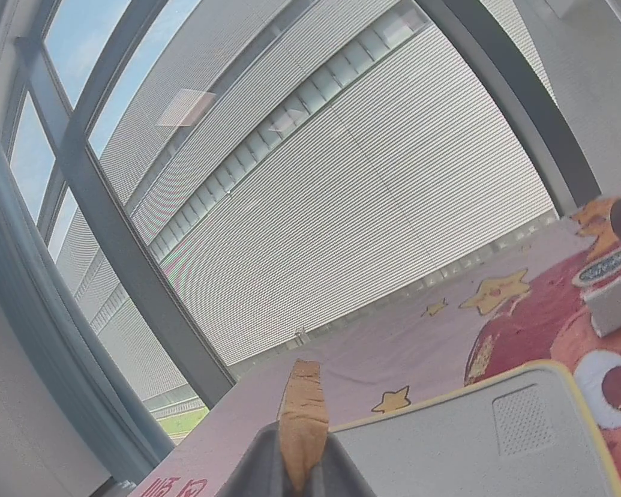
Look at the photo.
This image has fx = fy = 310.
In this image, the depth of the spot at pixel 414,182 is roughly 834 millimetres.
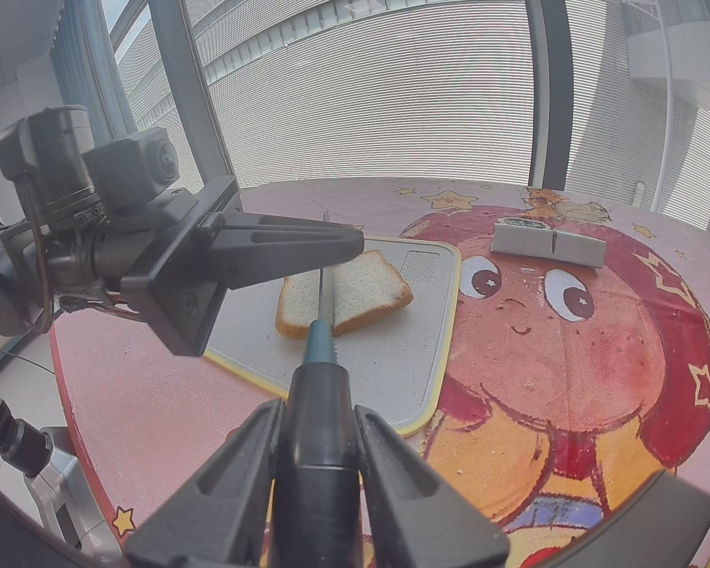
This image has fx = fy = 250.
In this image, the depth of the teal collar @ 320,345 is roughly 93 millimetres.
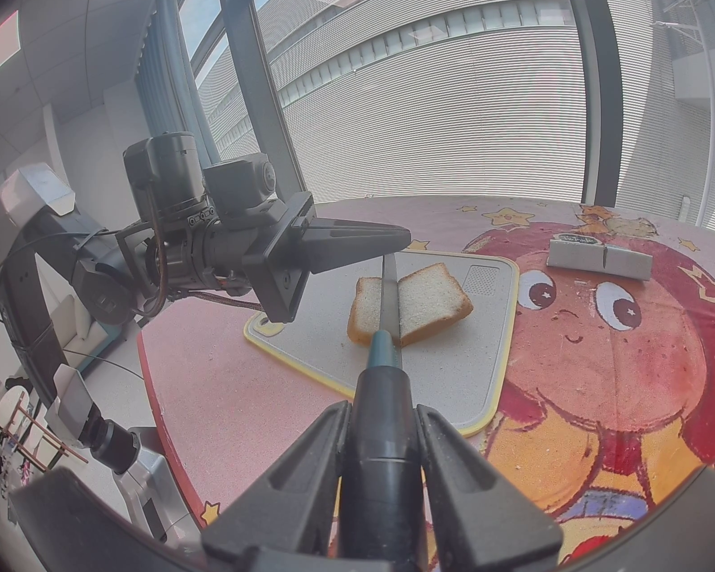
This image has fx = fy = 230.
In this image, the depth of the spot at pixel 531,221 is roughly 291 millimetres.
